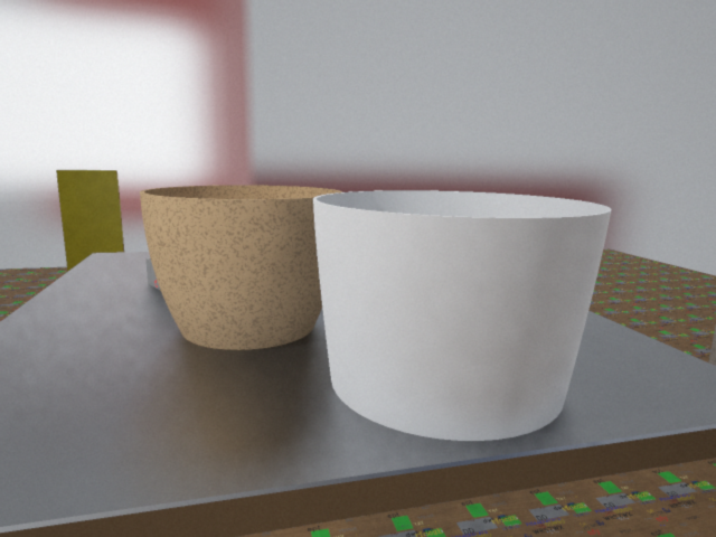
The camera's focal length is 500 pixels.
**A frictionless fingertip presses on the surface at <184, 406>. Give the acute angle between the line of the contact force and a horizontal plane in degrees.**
90

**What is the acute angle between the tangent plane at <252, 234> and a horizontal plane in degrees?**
86

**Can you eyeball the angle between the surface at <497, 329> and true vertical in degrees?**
6

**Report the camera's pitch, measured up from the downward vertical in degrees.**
77

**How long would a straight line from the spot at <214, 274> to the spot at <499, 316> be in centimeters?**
26.8

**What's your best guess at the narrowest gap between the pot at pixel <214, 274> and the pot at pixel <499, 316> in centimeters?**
1.9

